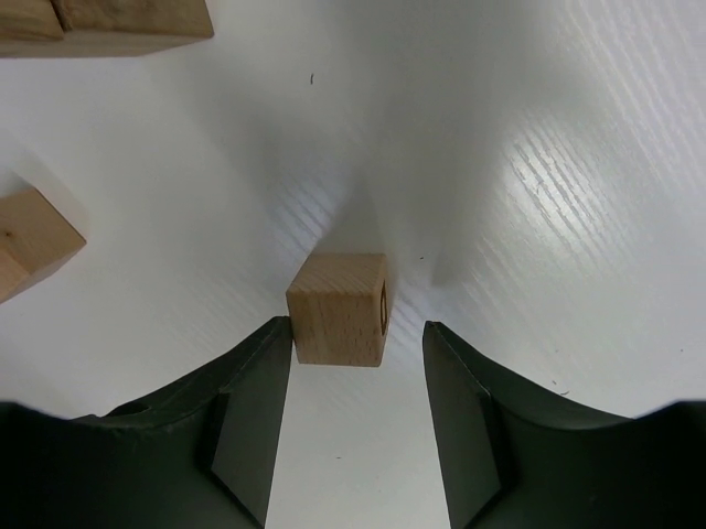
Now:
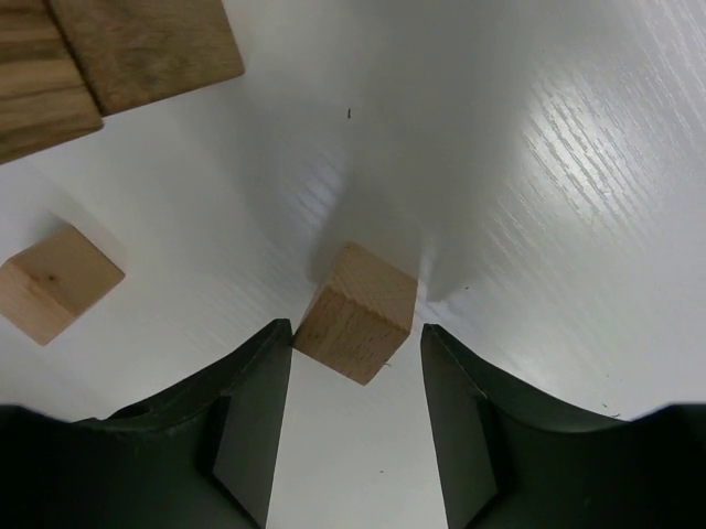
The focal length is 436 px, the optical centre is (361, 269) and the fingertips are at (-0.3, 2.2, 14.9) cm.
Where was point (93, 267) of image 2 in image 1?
[53, 229]
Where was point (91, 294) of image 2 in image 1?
[49, 255]
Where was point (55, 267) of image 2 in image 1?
[12, 224]
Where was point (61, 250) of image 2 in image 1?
[19, 208]
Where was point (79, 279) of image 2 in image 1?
[38, 239]
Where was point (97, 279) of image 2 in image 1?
[57, 241]
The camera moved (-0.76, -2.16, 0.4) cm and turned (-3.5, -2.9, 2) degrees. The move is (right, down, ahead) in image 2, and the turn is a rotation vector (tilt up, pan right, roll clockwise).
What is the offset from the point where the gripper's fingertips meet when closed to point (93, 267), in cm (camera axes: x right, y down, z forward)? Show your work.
Same point in image 1: (53, 229)
Lens distortion: small
Corrected for the turn = (53, 229) rotated by (3.5, 2.9, -2) degrees = (81, 214)
Disparity in y = 214 - 267 = -53 px
Pixels from centre = 214 - 269 = -55 px
Depth = (focal length * move down - pixels from centre * move ahead) / disparity = (436 * (-2.16) - (-55) * 0.4) / (-53) = (-941.76 - (-22)) / (-53) = -919.76 / (-53) = 17.4 cm
Right of the camera = (x - centre x) * depth / focal length = (93 - 361) * 17.4 / 436 = -10.7 cm
Down from the camera = (y - centre y) * depth / focal length = (267 - 269) * 17.4 / 436 = -0.1 cm
Offset = (right, down, depth) - fingertips = (-10.7, -0.1, 17.4) - (-0.3, 2.2, 14.9) = (-10.4, -2.3, 2.5) cm
Would the fingertips close on that exact spot? no
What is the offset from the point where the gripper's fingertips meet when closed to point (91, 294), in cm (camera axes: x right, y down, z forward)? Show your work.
Same point in image 1: (49, 255)
Lens distortion: small
Corrected for the turn = (49, 255) rotated by (3.5, 2.9, -2) degrees = (80, 239)
Disparity in y = 239 - 294 = -55 px
Pixels from centre = 239 - 269 = -30 px
Depth = (focal length * move down - pixels from centre * move ahead) / disparity = (436 * (-2.16) - (-30) * 0.4) / (-55) = (-941.76 - (-12)) / (-55) = -929.76 / (-55) = 16.9 cm
Right of the camera = (x - centre x) * depth / focal length = (91 - 361) * 16.9 / 436 = -10.5 cm
Down from the camera = (y - centre y) * depth / focal length = (294 - 269) * 16.9 / 436 = 1.0 cm
Offset = (right, down, depth) - fingertips = (-10.5, 1.0, 16.9) - (-0.3, 2.2, 14.9) = (-10.2, -1.2, 2.0) cm
Would the fingertips close on that exact spot? no
